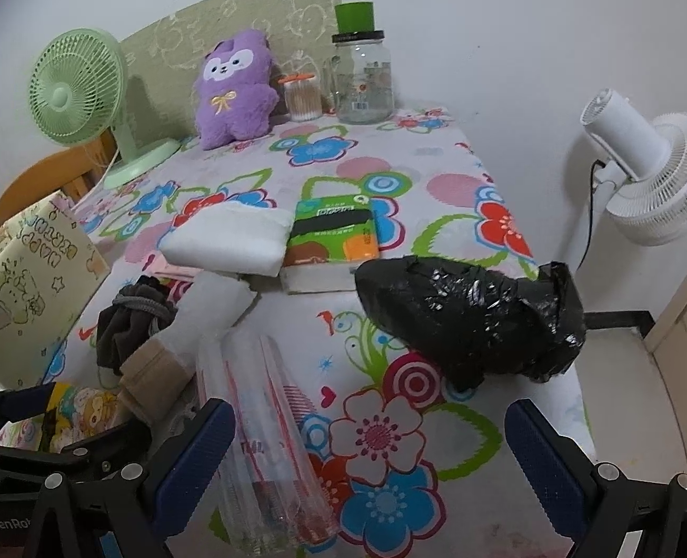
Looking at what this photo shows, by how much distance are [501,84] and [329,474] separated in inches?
25.05

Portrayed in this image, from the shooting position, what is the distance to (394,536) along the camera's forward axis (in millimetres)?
92

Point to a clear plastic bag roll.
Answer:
(267, 449)

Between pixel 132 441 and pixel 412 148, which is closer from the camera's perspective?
pixel 132 441

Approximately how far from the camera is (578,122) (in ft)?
1.559

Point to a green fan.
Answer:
(75,89)

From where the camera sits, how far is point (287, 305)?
7.38 inches

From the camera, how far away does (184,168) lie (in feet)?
1.400

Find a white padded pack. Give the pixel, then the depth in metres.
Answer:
(230,239), 0.180 metres

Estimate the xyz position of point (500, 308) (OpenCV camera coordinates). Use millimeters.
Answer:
(60, 11, 113)

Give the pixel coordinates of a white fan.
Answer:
[657, 181]

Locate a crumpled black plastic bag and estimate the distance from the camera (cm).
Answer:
[478, 312], 11.6 cm

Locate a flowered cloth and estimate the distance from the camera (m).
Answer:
[399,160], 0.319 m

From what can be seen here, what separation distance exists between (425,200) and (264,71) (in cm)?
37.8

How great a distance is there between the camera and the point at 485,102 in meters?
0.498

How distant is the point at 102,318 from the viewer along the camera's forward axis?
0.516 ft

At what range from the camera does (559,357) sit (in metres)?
0.106

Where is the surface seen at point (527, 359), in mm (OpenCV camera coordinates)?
(75, 32, 113)

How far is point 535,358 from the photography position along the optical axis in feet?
0.366

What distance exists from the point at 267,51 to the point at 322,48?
100mm

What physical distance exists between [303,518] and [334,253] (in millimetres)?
130

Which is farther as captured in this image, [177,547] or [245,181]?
[245,181]

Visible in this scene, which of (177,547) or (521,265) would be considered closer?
(177,547)
